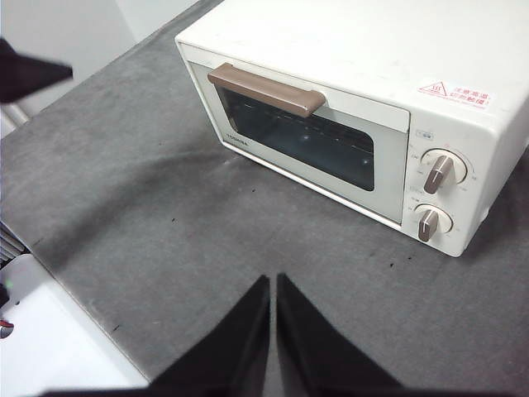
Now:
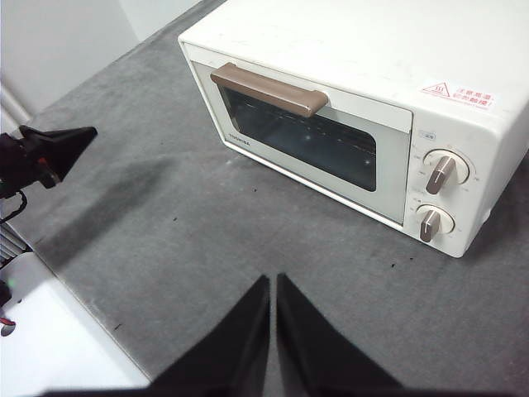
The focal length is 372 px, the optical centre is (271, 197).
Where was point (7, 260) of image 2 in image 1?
[5, 261]
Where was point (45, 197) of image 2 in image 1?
[42, 198]
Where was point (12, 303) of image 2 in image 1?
[10, 304]
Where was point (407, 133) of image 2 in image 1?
[404, 133]
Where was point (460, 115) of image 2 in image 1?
[458, 114]
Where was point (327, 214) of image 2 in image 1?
[326, 214]
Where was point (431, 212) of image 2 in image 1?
[430, 211]
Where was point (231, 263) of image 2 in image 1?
[229, 263]
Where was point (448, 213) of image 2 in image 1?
[446, 213]
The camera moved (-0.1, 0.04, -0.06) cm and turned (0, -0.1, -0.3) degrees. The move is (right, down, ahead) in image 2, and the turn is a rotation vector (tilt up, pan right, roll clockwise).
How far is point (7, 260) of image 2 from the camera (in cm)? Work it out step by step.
Same point in image 1: (5, 261)
Lens distortion: small
Corrected for the turn = (5, 261) rotated by (0, 0.1, 0.3) degrees = (6, 260)
Shift in x = 6 − 7 = -1 px, too small to triangulate
Estimated depth ≈ 55.4 cm
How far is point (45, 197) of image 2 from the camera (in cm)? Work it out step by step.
Same point in image 1: (42, 198)
Lens distortion: small
Corrected for the turn = (42, 198) rotated by (0, 0.1, 0.3) degrees = (43, 197)
Shift in x = 43 − 45 = -2 px, too small to triangulate
Estimated depth ≈ 62.7 cm
